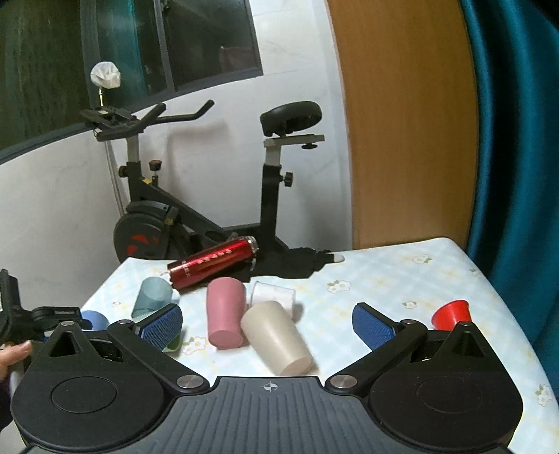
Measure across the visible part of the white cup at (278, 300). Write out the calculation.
Actual size ≈ 6.8 cm
Edges: (251, 294), (294, 304)
Size in pixels = sqrt((294 - 251)^2 + (304 - 294)^2) = 44 px
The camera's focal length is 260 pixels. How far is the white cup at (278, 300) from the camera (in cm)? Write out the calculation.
Distance from the camera = focal length * actual size / size in pixels = 260 * 6.8 / 44 = 40.2 cm
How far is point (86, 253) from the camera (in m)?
1.019
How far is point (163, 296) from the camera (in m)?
0.462
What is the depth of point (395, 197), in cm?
52.9
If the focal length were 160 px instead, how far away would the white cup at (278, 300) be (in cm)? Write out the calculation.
Distance from the camera = focal length * actual size / size in pixels = 160 * 6.8 / 44 = 24.7 cm
